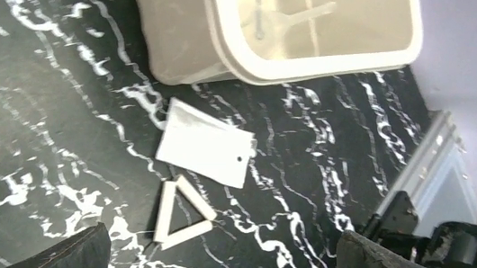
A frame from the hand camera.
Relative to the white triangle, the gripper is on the right.
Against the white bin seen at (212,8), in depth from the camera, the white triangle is farther.
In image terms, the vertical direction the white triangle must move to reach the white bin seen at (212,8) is up.
